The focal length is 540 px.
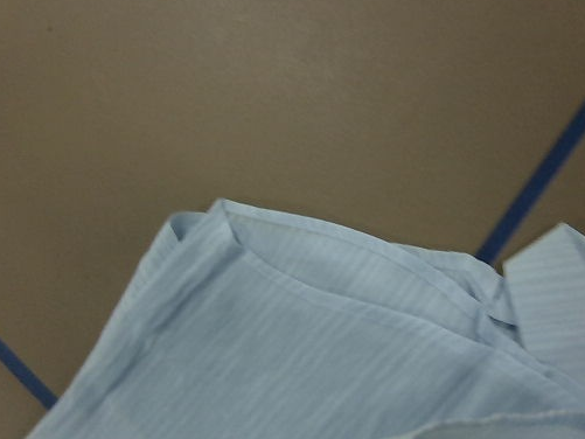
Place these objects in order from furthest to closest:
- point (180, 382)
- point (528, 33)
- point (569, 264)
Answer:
1. point (180, 382)
2. point (528, 33)
3. point (569, 264)

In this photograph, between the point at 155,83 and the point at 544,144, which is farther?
the point at 155,83

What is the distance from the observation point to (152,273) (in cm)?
33.2

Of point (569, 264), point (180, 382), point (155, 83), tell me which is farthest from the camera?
point (155, 83)

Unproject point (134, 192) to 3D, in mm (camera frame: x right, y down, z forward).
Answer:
(-100, -18, 347)

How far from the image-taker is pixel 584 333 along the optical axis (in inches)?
10.65

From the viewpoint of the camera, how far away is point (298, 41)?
330mm

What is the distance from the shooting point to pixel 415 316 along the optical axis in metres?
0.291

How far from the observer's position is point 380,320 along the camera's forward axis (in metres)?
0.296

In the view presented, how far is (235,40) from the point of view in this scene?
1.120ft

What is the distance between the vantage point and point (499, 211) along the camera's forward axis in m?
0.288

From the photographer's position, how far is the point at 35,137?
1.220 feet

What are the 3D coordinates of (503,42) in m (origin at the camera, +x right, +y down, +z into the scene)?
(0.120, -0.100, 0.298)

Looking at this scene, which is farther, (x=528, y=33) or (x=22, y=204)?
(x=22, y=204)

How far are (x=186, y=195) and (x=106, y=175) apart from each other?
0.059 meters

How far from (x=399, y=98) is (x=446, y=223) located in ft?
0.253

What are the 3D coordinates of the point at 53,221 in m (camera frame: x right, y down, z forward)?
(-0.157, 0.001, 0.360)

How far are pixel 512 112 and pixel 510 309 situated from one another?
0.107 m

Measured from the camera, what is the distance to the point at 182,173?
1.115 ft

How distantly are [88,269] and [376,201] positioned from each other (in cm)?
18.7

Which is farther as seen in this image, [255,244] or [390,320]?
[255,244]

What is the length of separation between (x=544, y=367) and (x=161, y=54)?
294 millimetres

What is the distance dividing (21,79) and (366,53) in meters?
0.242
